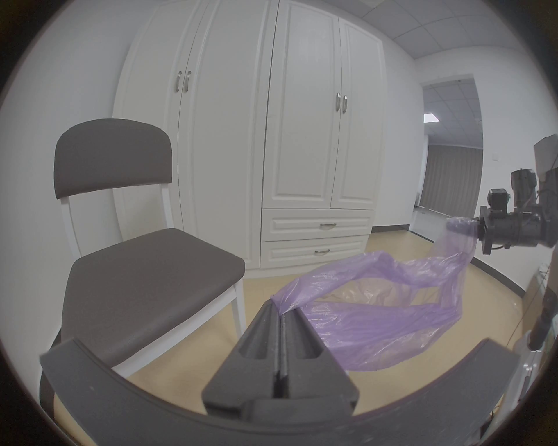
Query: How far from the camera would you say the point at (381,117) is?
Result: Approx. 28.6 inches.
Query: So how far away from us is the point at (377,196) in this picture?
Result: Approx. 36.3 inches.
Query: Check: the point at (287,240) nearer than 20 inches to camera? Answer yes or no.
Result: No.
